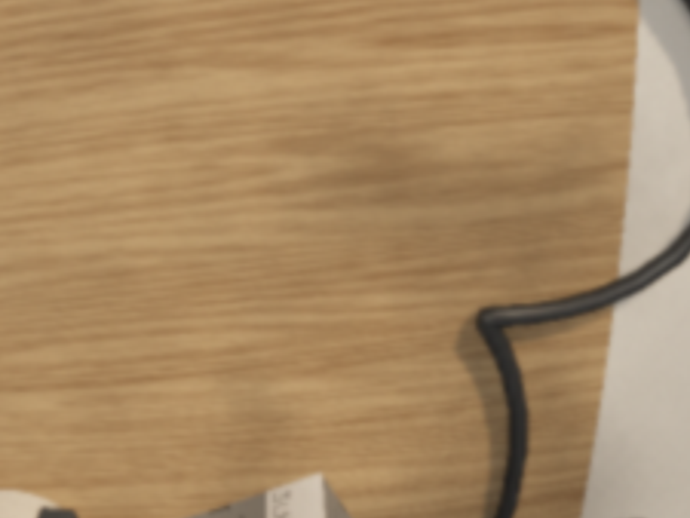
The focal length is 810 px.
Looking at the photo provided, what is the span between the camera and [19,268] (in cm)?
21.6

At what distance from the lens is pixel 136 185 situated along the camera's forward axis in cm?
20.6

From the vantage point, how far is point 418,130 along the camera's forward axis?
20.5cm

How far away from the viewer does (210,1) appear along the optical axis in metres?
0.18

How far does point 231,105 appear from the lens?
19.7 centimetres

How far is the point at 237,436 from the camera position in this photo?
253 millimetres

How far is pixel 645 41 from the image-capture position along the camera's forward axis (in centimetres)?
19.7

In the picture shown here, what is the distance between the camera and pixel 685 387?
260 mm

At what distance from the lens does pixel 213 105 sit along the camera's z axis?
197mm
